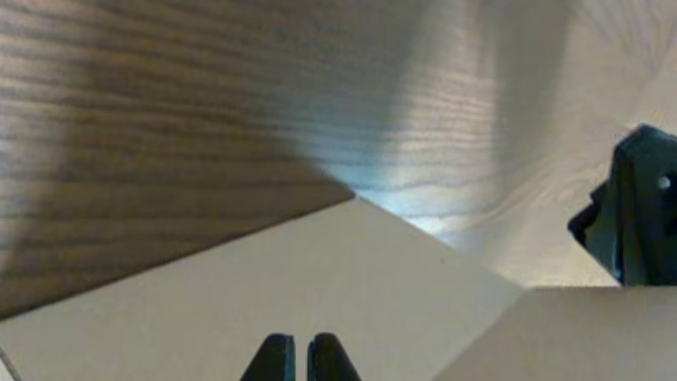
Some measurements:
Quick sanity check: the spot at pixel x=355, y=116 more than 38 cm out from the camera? no
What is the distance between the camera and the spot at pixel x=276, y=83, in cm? 20.9 cm
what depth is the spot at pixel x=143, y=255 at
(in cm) 19.6 cm
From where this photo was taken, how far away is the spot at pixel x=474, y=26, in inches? 12.5 in
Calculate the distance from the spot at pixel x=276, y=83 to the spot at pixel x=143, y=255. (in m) 0.082 m
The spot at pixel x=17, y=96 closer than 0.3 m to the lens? yes
